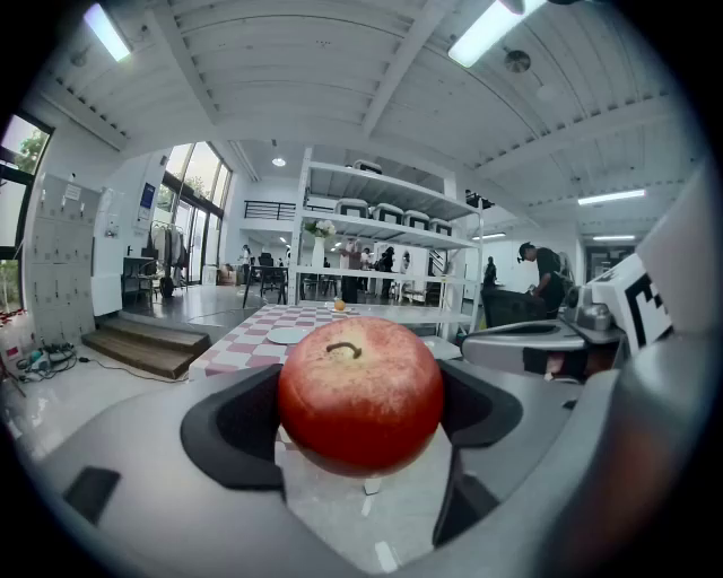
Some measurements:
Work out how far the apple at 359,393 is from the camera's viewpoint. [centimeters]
Its depth is about 6.5 cm.

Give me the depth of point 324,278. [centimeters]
I'd say 586.8 cm.

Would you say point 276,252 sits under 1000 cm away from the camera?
Yes

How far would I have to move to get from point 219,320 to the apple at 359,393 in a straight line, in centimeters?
I get 254.4 cm.

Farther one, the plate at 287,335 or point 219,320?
Point 219,320, by depth.

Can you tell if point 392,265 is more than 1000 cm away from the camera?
No

